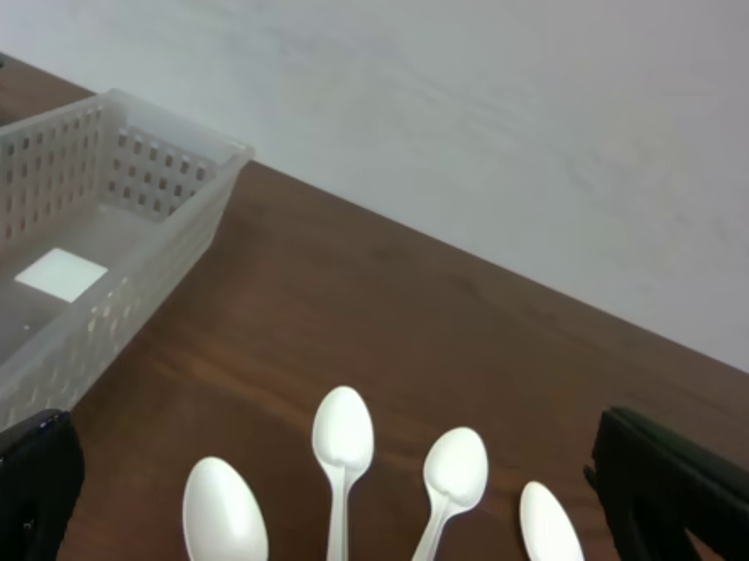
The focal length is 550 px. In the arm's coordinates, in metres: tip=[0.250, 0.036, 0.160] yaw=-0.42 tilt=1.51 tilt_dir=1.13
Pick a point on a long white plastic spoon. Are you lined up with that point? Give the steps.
Long white plastic spoon: at (220, 511)
Spot straight below the gripper: below the picture
Offset right in the picture ≈ 0.002 m
Offset up in the picture ≈ 0.102 m
Picture right, in the arm's axes = (cos(yaw), sin(yaw)) = (cos(-0.42), sin(-0.42)) = (0.913, -0.408)
Picture up, in the arm's axes = (-sin(yaw), cos(yaw)) = (0.408, 0.913)
Move = offset right × picture right + offset up × picture up = 0.002 × (0.913, -0.408) + 0.102 × (0.408, 0.913) = (0.043, 0.092) m
Target = tip + move = (0.250, 0.036) + (0.043, 0.092) = (0.293, 0.128) m
Distance to move = √(0.043² + 0.092²) = 0.102 m
Lined up (within 0.02 m)? 0.102 ≥ 0.02, so no
